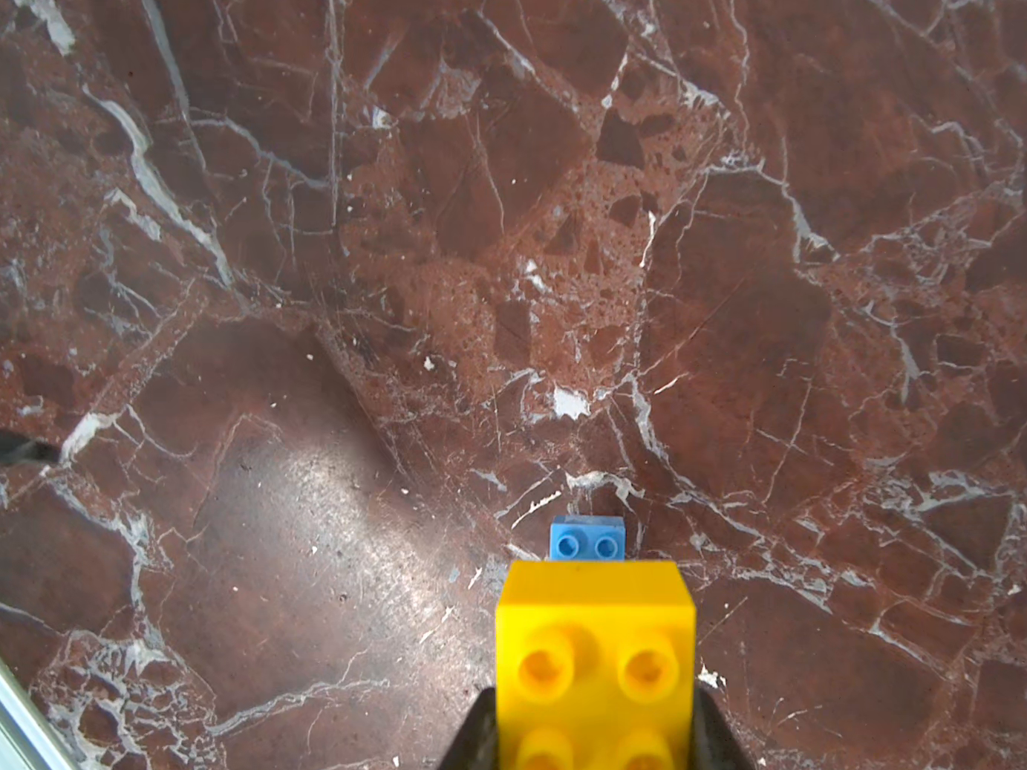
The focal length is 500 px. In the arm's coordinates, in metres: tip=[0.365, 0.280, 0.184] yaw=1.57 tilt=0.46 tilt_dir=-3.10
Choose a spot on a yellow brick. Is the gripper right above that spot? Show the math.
Yellow brick: pixel (593, 622)
Where the gripper would land: (592, 710)
Error right in the image ≈ 0.000 m
Error up in the image ≈ 0.022 m
Image right, in the arm's axes = (cos(yaw), sin(yaw)) = (cos(1.57), sin(1.57)) = (0.001, 1.000)
Image up, in the arm's axes = (-sin(yaw), cos(yaw)) = (-1.000, 0.001)
Move = error right × image right + error up × image up = 0.000 × (0.001, 1.000) + 0.022 × (-1.000, 0.001) = (-0.022, 0.000) m
Goal = tip + move = (0.365, 0.280) + (-0.022, 0.000) = (0.343, 0.280) m
Length of the move = √((-0.022)² + 0.000²) = 0.022 m
Lined up (within 0.02 m)? 0.022 ≥ 0.02, so no
